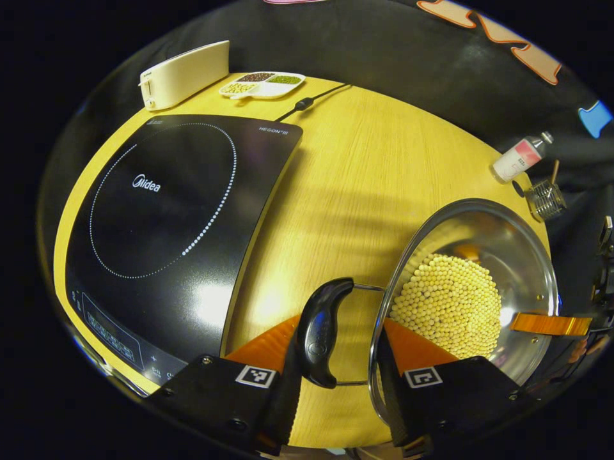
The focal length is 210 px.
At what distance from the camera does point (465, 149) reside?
300 millimetres

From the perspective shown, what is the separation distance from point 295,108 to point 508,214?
1.082ft

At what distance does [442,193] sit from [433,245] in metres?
0.124

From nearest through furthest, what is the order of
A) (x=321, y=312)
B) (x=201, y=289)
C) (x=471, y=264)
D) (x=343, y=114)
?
(x=321, y=312) < (x=201, y=289) < (x=471, y=264) < (x=343, y=114)

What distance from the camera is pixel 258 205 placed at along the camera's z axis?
0.173 metres

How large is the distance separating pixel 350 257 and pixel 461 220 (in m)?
0.121

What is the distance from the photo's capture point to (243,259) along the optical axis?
15.4 cm

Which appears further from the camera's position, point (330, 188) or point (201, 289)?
point (330, 188)

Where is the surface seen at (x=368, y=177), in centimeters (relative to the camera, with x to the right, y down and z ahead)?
(7.5, -7.6, 24.0)

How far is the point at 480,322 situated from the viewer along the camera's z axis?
0.143m

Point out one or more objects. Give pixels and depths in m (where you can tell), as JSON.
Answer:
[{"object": "bottle", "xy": [517, 160]}, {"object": "wire basket", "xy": [545, 199]}, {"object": "black induction cooktop", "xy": [169, 217], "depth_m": 0.158}, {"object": "wooden table", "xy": [367, 166], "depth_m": 0.247}, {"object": "white box-shaped appliance", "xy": [185, 80]}, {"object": "power cord", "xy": [309, 102]}]

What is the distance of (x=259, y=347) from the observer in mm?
97

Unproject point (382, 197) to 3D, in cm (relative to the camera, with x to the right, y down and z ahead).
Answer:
(8.9, -4.5, 23.0)

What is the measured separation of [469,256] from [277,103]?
394mm

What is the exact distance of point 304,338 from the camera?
0.331 ft

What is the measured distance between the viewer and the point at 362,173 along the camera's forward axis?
0.241 m

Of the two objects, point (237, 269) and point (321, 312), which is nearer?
point (321, 312)

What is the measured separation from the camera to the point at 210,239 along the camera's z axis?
0.512 feet
